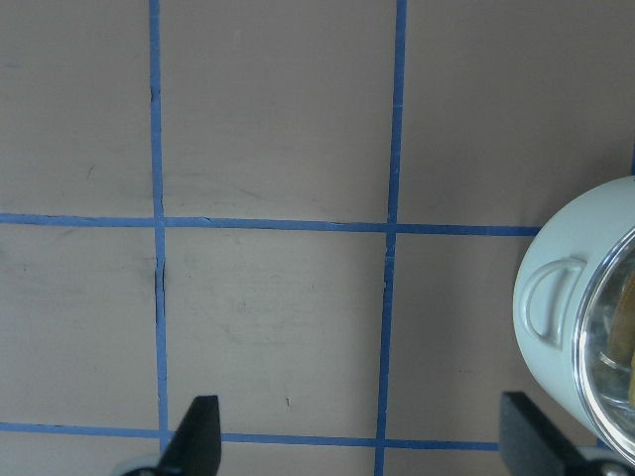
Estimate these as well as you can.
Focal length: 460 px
In this image, the depth of point <401, 389> is roughly 492 mm.
Point <396, 363> has a depth from the camera of 488 mm.
In this image, the depth of point <543, 113> is roughly 449 mm.
The camera is separated from point <605, 170> by 455 mm.
